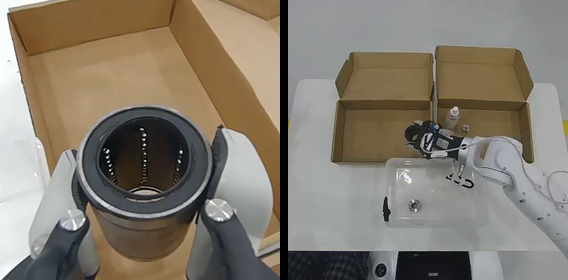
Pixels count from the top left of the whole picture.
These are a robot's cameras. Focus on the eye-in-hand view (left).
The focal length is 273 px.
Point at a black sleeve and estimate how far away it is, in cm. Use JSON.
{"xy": [142, 207], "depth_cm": 9.9}
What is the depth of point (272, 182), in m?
0.278
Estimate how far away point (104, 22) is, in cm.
34.9
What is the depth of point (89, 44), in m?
0.365
